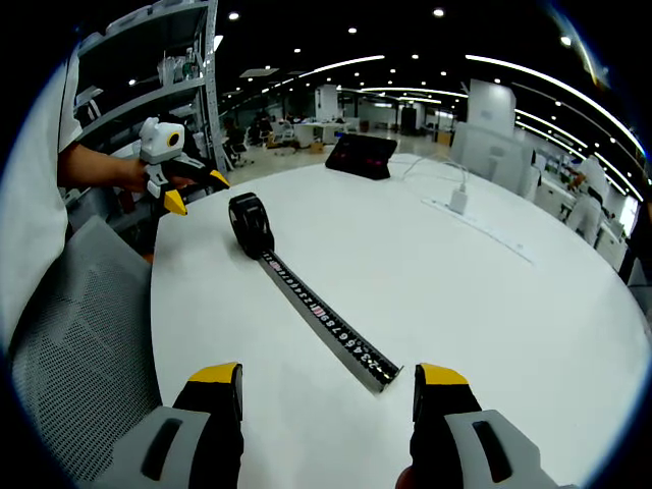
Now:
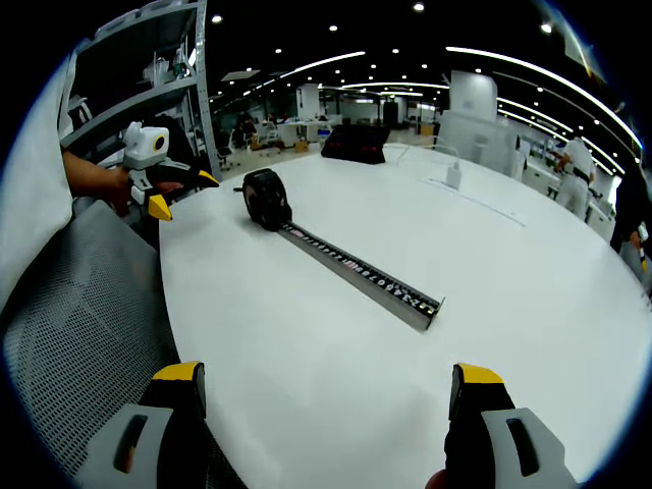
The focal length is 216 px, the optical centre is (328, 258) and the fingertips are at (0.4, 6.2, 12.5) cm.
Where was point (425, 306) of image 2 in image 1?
[383, 370]
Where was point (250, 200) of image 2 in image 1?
[233, 224]
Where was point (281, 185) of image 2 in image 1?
[263, 213]
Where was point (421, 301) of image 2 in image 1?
[380, 363]
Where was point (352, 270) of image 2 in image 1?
[318, 318]
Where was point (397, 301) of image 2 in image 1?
[355, 359]
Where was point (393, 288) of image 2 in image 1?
[354, 345]
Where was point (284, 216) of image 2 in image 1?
[267, 244]
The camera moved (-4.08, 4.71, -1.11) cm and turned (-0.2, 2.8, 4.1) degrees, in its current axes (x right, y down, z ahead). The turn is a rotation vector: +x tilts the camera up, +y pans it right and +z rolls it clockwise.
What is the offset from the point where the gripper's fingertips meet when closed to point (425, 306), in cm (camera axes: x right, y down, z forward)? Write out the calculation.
Match in image 1: (383, 370)
Lens distortion: too large to triangulate
Depth ~ 17.1 cm
Right of the camera ~ 8.5 cm
Down from the camera ~ 4.2 cm
Offset = (right, down, depth) - fingertips = (8.5, 4.2, 17.1) - (0.4, 6.2, 12.5) = (8.1, -2.0, 4.6) cm
Between the fingers? no
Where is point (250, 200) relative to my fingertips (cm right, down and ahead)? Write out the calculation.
Match in image 1: (233, 224)
Lens distortion: small
Corrected for the turn = (233, 224) rotated by (0.2, -2.8, -4.1) degrees = (218, 230)
Shift in x = 218 - 250 = -32 px
Pixels from centre = 218 - 328 = -110 px
Depth = (focal length * move right - pixels from centre * move ahead) / shift = (216 * (-4.08) - (-110) * (-1.11)) / (-32) = (-881.28 - 122.1) / (-32) = -1003.38 / (-32) = 31.4 cm
Right of the camera ~ -12.2 cm
Down from the camera ~ -9.2 cm
Offset = (right, down, depth) - fingertips = (-12.2, -9.2, 31.4) - (0.4, 6.2, 12.5) = (-12.6, -15.4, 18.9) cm
Between the fingers? no
